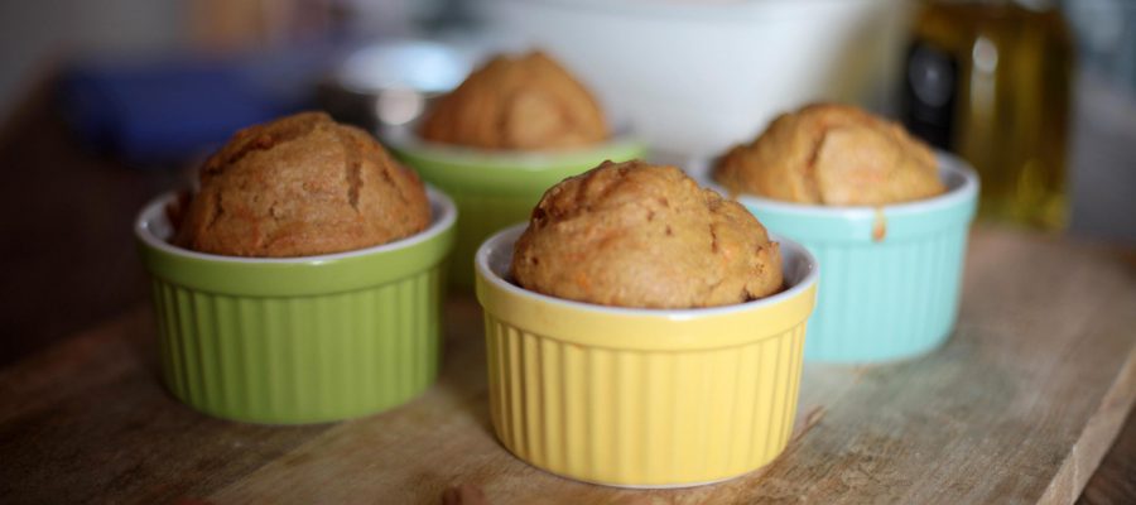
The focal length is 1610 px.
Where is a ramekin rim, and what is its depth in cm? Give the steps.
Pixel: (649, 311)
Endpoints: (475, 268), (813, 285)
Span in pixels = √((813 - 475)² + (285 - 268)²) = 338 px
True span ≈ 9.1 cm
Depth = focal length × true span / span in pixels = 1610 × 9.1 / 338 = 43.3 cm
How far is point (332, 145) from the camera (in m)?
0.463
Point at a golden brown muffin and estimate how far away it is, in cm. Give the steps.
Pixel: (644, 241)
Endpoints: (523, 234), (778, 254)
Span in pixels = √((778 - 523)² + (254 - 234)²) = 256 px
True span ≈ 6.7 cm
Depth = focal length × true span / span in pixels = 1610 × 6.7 / 256 = 42.1 cm
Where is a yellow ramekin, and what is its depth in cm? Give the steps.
Pixel: (641, 379)
Endpoints: (490, 371), (798, 384)
Span in pixels = √((798 - 490)² + (384 - 371)²) = 308 px
True span ≈ 8.1 cm
Depth = focal length × true span / span in pixels = 1610 × 8.1 / 308 = 42.3 cm
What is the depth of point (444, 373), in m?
0.500
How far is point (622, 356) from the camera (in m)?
0.413
